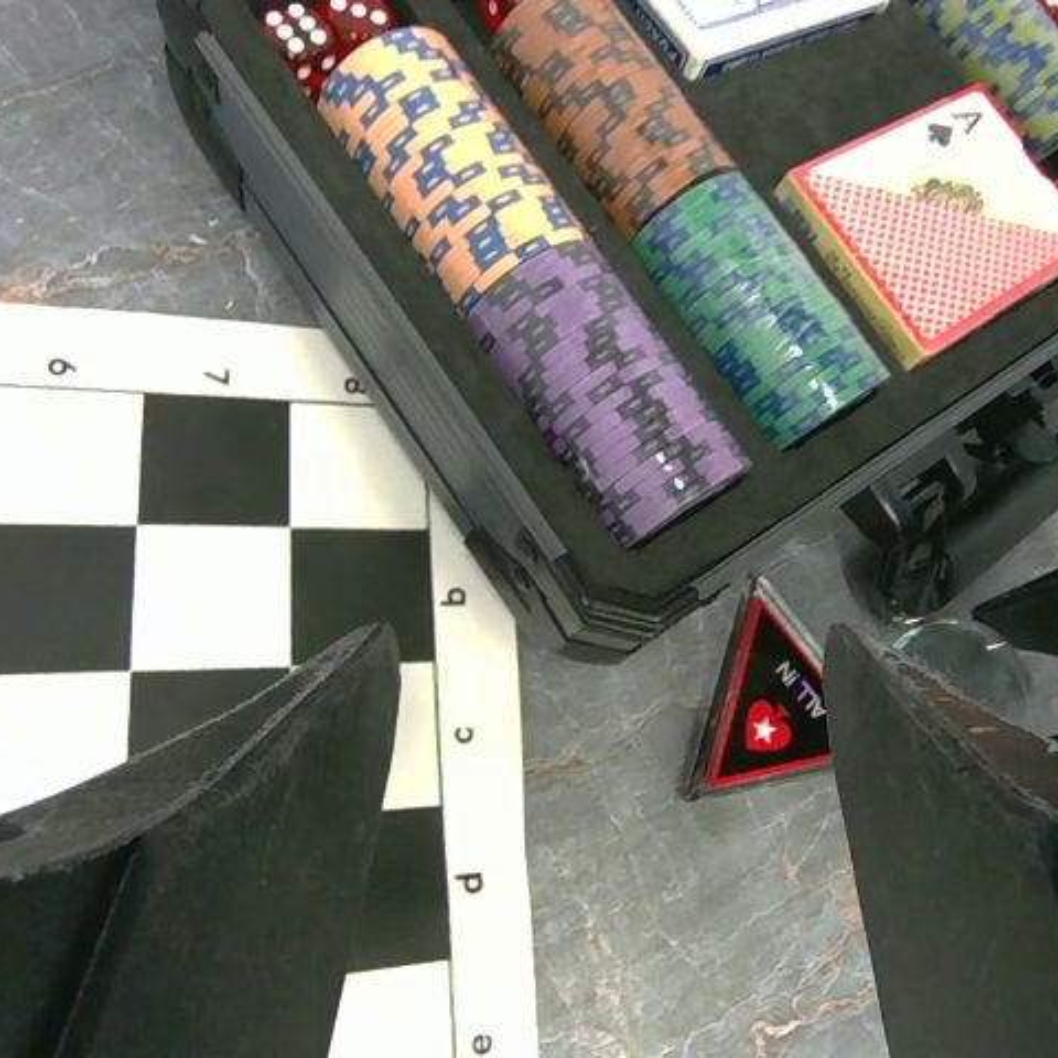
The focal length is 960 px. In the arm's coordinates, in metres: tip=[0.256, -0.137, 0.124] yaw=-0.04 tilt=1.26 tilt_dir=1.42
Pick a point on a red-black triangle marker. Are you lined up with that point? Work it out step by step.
Red-black triangle marker: pixel (768, 717)
Spot straight below the gripper: (471, 750)
Gap right in the picture ≈ 0.086 m
Gap up in the picture ≈ 0.012 m
Picture right, in the arm's axes = (cos(yaw), sin(yaw)) = (cos(-0.04), sin(-0.04)) = (0.999, -0.040)
Picture up, in the arm's axes = (-sin(yaw), cos(yaw)) = (0.040, 0.999)
Move = gap right * picture right + gap up * picture up = 0.086 * (0.999, -0.040) + 0.012 * (0.040, 0.999) = (0.086, 0.009) m
Goal = tip + move = (0.256, -0.137) + (0.086, 0.009) = (0.342, -0.128) m
Distance to move = sqrt(0.086^2 + 0.009^2) = 0.086 m
Lined up (within 0.02 m)? 0.086 >= 0.02, so no
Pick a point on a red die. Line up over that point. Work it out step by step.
Red die: pixel (300, 42)
Spot straight below the gripper: (471, 750)
Gap right in the picture ≈ -0.063 m
Gap up in the picture ≈ 0.170 m
Picture right, in the arm's axes = (cos(yaw), sin(yaw)) = (cos(-0.04), sin(-0.04)) = (0.999, -0.040)
Picture up, in the arm's axes = (-sin(yaw), cos(yaw)) = (0.040, 0.999)
Move = gap right * picture right + gap up * picture up = -0.063 * (0.999, -0.040) + 0.170 * (0.040, 0.999) = (-0.056, 0.172) m
Goal = tip + move = (0.256, -0.137) + (-0.056, 0.172) = (0.200, 0.035) m
Distance to move = sqrt((-0.056)^2 + 0.172^2) = 0.181 m
Lined up before the move (within 0.02 m)? 0.181 >= 0.02, so no
